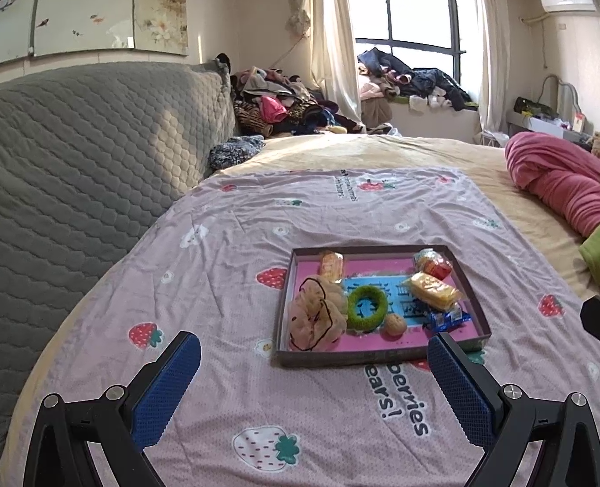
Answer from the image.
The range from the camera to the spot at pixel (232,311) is 42.7 cm.
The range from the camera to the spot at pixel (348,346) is 35.4 cm.
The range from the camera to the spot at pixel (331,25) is 190.1 cm.
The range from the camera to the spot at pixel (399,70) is 241.9 cm.
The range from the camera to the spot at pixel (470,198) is 69.1 cm.
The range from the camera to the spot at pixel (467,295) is 38.3 cm.
